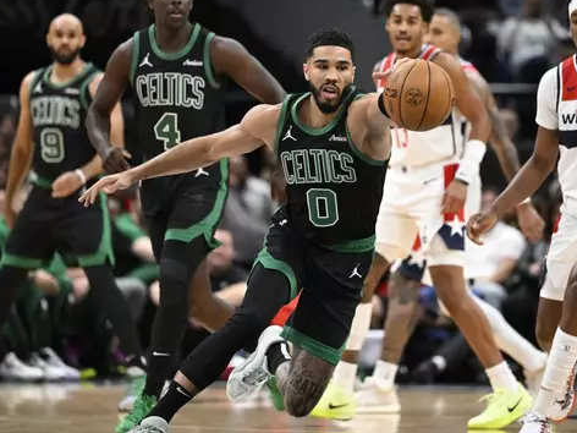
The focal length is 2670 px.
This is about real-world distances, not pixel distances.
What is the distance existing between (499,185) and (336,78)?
14.0 metres

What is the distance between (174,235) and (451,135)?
2857 mm

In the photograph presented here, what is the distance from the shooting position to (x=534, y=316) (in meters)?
22.1

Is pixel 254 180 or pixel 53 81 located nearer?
pixel 53 81

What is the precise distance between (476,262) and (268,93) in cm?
310

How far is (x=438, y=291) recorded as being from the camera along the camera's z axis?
1529 cm

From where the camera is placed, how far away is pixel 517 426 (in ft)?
49.3

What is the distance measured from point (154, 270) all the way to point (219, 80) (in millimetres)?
9507

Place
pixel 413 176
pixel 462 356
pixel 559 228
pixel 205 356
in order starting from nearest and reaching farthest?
1. pixel 205 356
2. pixel 559 228
3. pixel 413 176
4. pixel 462 356

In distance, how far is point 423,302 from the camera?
74.7 feet

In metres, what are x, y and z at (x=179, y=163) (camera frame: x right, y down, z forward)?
(-0.47, -0.23, 11.40)

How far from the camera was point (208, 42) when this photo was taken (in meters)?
14.0

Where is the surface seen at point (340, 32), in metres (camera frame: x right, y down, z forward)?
(0.22, -0.79, 11.46)

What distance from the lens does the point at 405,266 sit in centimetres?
1648

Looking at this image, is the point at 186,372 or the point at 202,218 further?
the point at 202,218

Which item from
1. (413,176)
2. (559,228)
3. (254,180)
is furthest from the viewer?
(254,180)

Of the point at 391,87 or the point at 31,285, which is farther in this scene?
the point at 31,285

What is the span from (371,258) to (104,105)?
2.85 metres

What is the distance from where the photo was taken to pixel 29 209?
16566 mm

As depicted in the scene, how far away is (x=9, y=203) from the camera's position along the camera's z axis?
1742 centimetres

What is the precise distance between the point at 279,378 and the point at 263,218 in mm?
14134

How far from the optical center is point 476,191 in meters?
15.8

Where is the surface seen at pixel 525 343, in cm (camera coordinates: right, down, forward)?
(144, 77, 1624)
